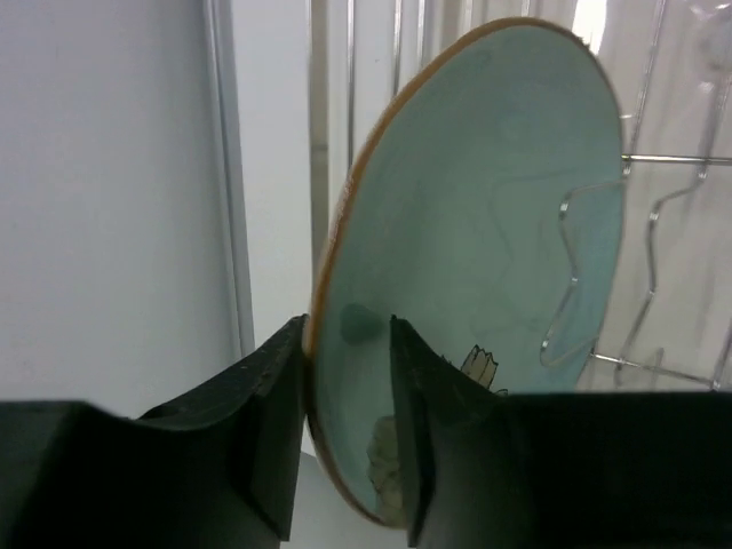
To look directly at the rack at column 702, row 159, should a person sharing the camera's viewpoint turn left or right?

right

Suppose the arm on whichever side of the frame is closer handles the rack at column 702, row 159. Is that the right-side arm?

yes

